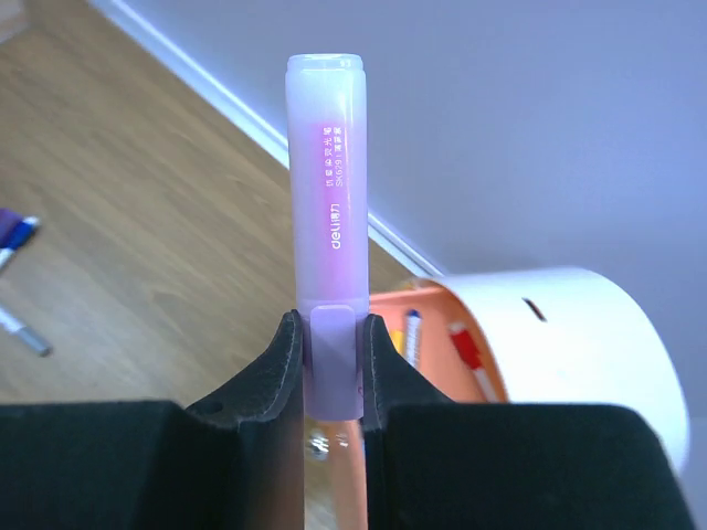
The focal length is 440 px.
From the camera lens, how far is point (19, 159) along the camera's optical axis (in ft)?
1.582

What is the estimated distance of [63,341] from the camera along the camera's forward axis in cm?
43.1

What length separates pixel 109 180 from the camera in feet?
1.661

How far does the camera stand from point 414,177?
1.687 feet

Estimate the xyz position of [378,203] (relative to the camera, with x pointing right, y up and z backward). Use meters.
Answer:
(0.029, 0.086, -0.588)

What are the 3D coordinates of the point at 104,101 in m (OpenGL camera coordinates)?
(-0.318, 0.210, -0.541)

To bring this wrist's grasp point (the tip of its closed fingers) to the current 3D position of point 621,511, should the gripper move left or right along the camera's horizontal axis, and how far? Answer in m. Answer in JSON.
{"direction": "right", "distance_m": 0.024}

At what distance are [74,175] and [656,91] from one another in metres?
0.575

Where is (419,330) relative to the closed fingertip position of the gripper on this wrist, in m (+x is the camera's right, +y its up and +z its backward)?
(0.057, -0.032, -0.204)

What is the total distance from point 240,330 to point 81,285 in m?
0.172

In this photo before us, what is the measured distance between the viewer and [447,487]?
0.030m

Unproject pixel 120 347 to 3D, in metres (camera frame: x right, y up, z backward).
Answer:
(-0.244, -0.083, -0.445)

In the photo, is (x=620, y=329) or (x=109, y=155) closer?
(x=620, y=329)

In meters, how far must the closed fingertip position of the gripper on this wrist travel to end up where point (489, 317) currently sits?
0.189

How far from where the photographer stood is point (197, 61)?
0.596 meters

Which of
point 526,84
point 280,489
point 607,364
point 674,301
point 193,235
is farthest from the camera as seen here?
point 193,235

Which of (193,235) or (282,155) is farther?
(282,155)

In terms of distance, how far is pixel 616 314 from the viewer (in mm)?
345

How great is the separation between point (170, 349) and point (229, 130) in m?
0.299

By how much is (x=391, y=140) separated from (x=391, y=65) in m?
0.088

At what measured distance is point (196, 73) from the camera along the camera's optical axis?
599mm

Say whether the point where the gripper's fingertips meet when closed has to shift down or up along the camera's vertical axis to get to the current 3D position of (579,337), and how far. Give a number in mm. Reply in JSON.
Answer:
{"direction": "down", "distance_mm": 32}

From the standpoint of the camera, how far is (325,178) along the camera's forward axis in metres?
0.123

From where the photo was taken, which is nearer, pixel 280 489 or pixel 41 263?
pixel 280 489

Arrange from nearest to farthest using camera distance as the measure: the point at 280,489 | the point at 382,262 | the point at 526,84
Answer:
the point at 280,489 → the point at 526,84 → the point at 382,262

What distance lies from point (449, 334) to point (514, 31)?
248mm

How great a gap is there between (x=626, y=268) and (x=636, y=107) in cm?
17.3
